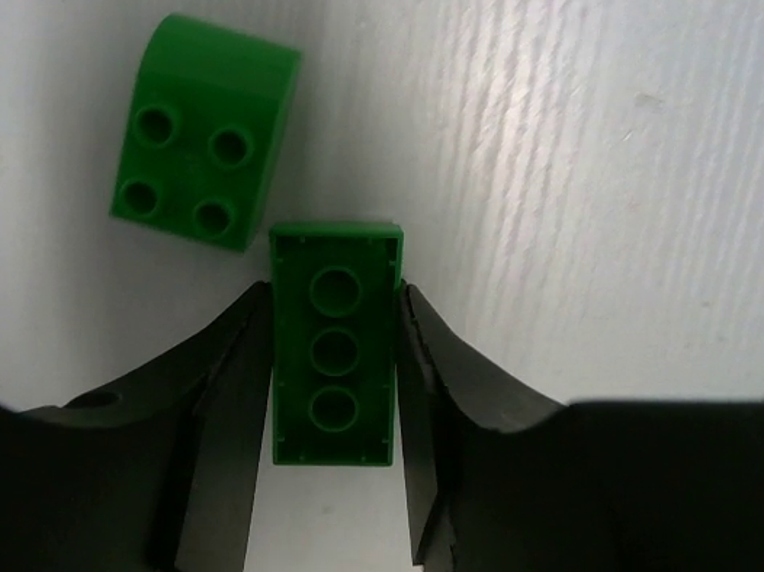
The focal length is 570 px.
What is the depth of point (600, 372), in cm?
15.8
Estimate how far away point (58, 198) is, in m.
0.145
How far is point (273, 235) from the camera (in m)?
0.130
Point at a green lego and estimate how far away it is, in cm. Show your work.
Location: (212, 87)
Endpoints: (175, 232), (230, 30)
Size in the image = sqrt((230 - 175)**2 + (232 - 30)**2) = 209 px
Actual size ~ 4.7 cm
Depth = focal length * actual size / size in the image = 570 * 4.7 / 209 = 12.8 cm
